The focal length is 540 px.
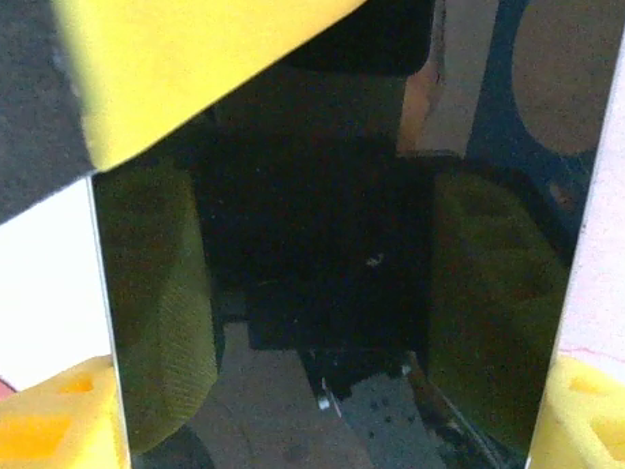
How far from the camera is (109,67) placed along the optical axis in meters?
0.04

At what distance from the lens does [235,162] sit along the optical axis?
0.255 ft

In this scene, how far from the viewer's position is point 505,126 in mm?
72

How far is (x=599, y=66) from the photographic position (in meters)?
0.07

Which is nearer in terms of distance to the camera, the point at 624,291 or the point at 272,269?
the point at 272,269

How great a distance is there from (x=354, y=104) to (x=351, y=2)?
0.056 feet

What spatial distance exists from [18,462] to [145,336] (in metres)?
0.02

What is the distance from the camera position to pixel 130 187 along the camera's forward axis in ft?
0.24

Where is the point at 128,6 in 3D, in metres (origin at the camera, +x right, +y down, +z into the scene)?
(-0.014, -0.018, 0.041)

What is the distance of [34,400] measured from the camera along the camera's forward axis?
7.7 cm

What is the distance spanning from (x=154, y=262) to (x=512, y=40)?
5.8 cm

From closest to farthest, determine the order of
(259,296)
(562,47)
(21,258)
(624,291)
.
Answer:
(562,47) < (259,296) < (624,291) < (21,258)

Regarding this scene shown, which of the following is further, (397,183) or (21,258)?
(21,258)

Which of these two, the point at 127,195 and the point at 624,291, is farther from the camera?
the point at 624,291

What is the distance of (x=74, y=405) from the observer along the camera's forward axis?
7.8 centimetres

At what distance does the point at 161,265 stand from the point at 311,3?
1.71 inches

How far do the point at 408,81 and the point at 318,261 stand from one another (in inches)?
1.21

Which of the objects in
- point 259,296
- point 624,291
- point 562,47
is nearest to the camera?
point 562,47

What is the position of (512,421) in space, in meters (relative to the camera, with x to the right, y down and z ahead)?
(0.027, 0.025, 0.072)

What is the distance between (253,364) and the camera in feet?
0.31

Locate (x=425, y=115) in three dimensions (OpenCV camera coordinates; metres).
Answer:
(0.016, -0.017, 0.073)

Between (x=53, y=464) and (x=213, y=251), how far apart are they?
3.5 centimetres

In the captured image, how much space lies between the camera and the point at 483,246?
3.09 inches
